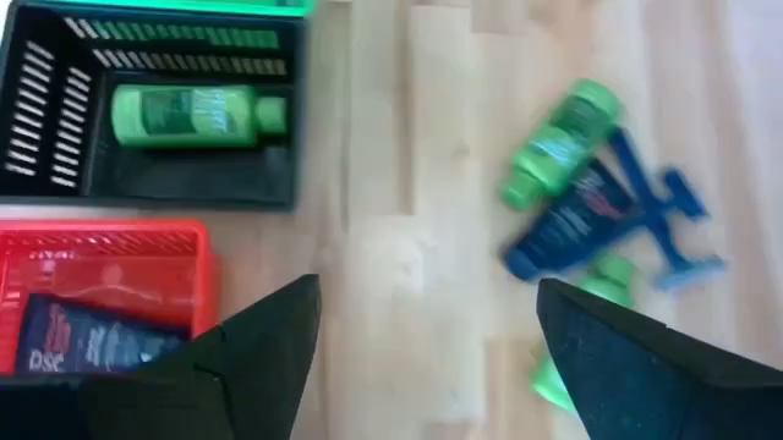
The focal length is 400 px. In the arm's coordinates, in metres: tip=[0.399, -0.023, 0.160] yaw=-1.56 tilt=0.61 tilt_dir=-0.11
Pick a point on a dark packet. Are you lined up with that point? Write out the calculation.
Dark packet: at (74, 330)
Spot straight below the gripper: (393, 312)
Error right in the image ≈ -0.176 m
Error up in the image ≈ -0.010 m
Image right, in the arm's axes = (cos(yaw), sin(yaw)) = (cos(-1.56), sin(-1.56)) = (0.011, -1.000)
Image up, in the arm's axes = (-sin(yaw), cos(yaw)) = (1.000, 0.011)
Move = error right × image right + error up × image up = -0.176 × (0.011, -1.000) + (-0.010) × (1.000, 0.011) = (-0.012, 0.176) m
Target = tip + move = (0.399, -0.023) + (-0.012, 0.176) = (0.387, 0.153) m
Length of the move = √((-0.012)² + 0.176²) = 0.176 m
Lined up (within 0.02 m)? 0.176 ≥ 0.02, so no
